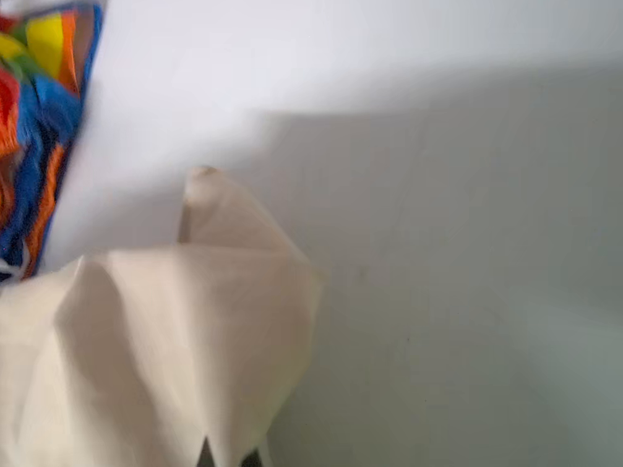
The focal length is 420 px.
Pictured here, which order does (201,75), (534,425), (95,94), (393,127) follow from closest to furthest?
(534,425), (393,127), (201,75), (95,94)

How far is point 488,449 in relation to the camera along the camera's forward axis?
0.16 m

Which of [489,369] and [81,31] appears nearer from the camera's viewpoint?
[489,369]

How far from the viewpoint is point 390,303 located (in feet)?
0.61

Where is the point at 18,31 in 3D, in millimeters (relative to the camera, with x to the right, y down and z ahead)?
(-304, -198, 377)

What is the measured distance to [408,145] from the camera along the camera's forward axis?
0.623 ft

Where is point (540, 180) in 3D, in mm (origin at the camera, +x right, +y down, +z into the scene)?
(79, -18, 167)

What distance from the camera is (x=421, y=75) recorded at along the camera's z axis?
192 millimetres

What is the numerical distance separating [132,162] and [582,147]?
251 mm

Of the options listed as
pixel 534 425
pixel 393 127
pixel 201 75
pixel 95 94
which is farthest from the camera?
pixel 95 94

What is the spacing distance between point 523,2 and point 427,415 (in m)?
0.15

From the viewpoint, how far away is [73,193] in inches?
12.43

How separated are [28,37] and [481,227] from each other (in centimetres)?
44.0

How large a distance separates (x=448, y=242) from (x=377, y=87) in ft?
0.24

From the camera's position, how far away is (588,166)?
0.16 metres

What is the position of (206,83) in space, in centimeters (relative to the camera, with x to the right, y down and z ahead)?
(-6.7, -9.0, 25.6)

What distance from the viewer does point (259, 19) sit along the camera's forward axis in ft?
0.79

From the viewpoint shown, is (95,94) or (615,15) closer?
(615,15)

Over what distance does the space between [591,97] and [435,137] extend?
0.163 ft

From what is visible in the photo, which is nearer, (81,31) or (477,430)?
(477,430)

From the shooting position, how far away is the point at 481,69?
7.12 inches

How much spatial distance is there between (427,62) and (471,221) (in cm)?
6.8

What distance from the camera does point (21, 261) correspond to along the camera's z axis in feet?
1.02
